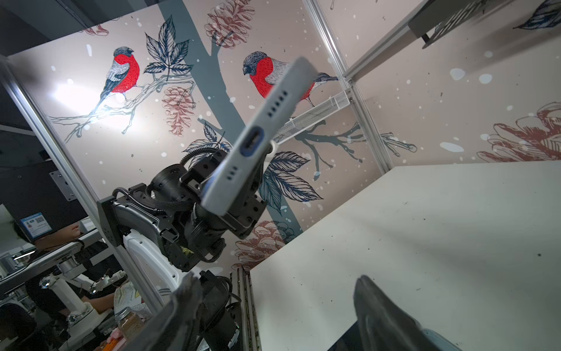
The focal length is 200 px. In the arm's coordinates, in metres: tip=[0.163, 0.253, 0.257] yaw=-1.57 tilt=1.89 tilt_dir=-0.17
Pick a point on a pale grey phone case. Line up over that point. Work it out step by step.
Pale grey phone case: pixel (275, 100)
Spot straight below the gripper: below the picture
Gap right in the picture: about 0.034 m
Gap up in the picture: about -0.014 m (measured parallel to the ground, though from here the point appears above the landing spot)
Picture right, in the arm's axes = (cos(yaw), sin(yaw)) = (cos(-1.57), sin(-1.57)) = (0.001, -1.000)
Picture up, in the arm's axes = (-sin(yaw), cos(yaw)) = (1.000, 0.001)
Move = gap right * picture right + gap up * picture up = 0.034 * (0.001, -1.000) + (-0.014) * (1.000, 0.001) = (-0.014, -0.034) m
Goal = tip + move = (0.163, 0.253) + (-0.014, -0.034) = (0.149, 0.219) m
Length of the move = sqrt((-0.014)^2 + (-0.034)^2) = 0.037 m
Lined up before the move (within 0.02 m)? 0.037 >= 0.02, so no
